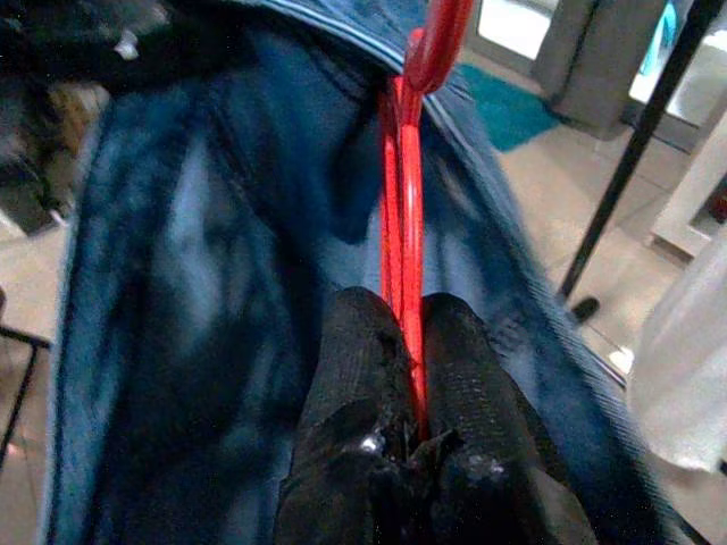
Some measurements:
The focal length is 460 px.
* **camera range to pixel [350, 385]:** 6.5 cm
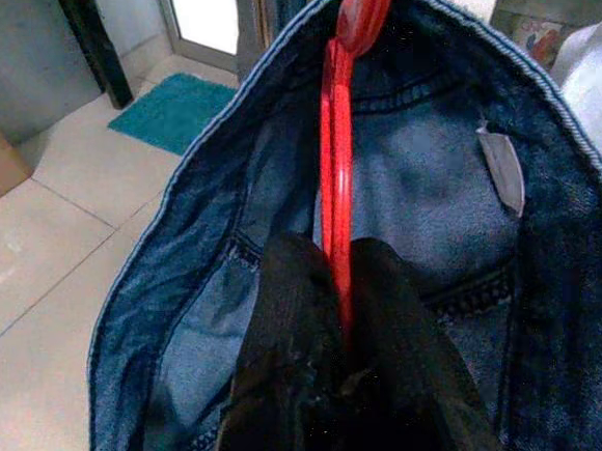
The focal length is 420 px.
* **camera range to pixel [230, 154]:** 11.9 cm
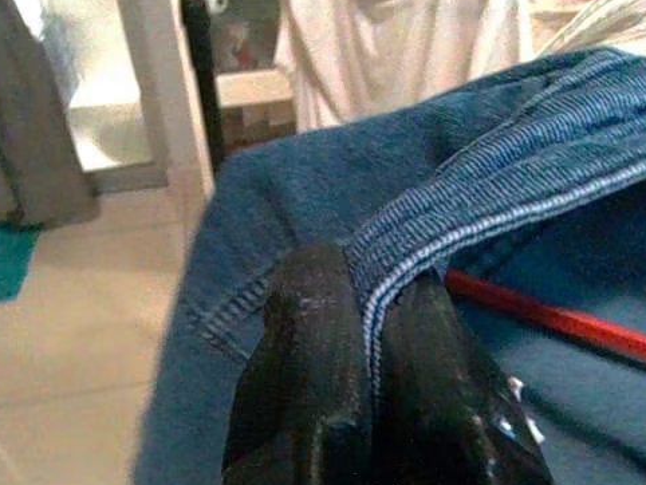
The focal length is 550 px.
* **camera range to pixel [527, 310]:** 12.2 cm
